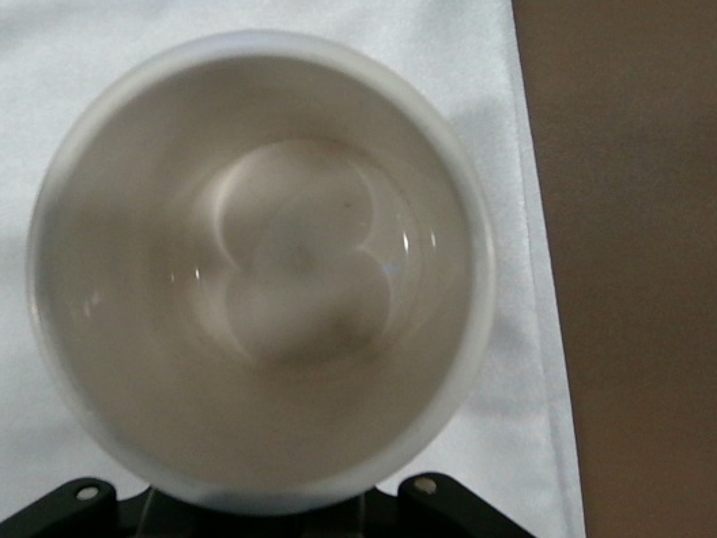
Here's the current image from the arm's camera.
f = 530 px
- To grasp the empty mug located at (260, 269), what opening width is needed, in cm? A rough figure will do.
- Somewhere near 10 centimetres.
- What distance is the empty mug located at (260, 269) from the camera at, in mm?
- It's 199 millimetres away.
